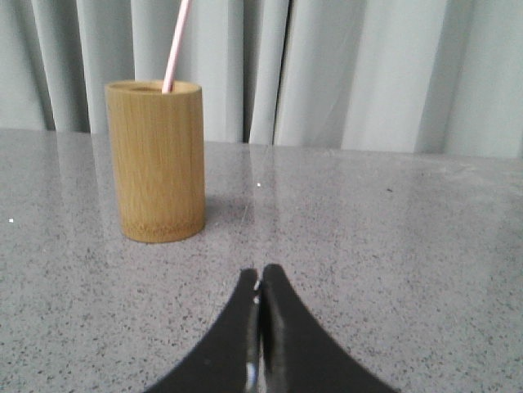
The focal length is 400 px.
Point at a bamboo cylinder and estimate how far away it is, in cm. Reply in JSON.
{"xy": [155, 127], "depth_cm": 31.2}
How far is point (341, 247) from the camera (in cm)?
35.8
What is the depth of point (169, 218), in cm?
34.3
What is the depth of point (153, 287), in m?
0.290
